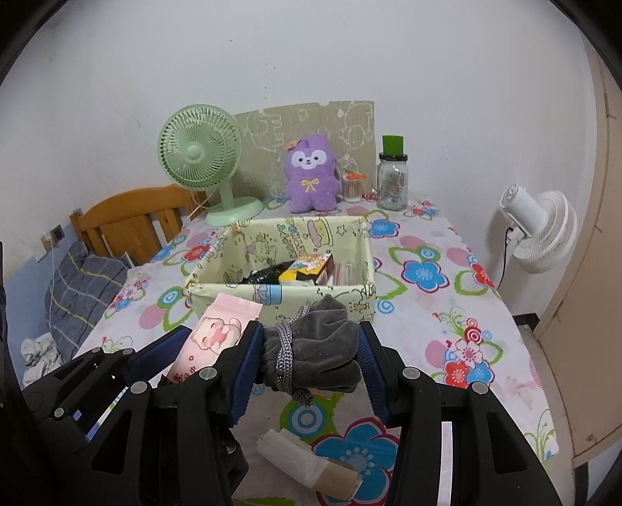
[request] Relative to the camera, is the spot at pixel [353, 359] nearer than the spot at pixel [259, 111]?
[reply] yes
[request] The spot at pixel [256, 247]: more than 0.55 m from the lens or not?
[reply] no
[request] How much depth separates the spot at pixel [231, 282] from the spot at pixel [200, 76] (m)? Roughly is fine.
[reply] approximately 0.19 m
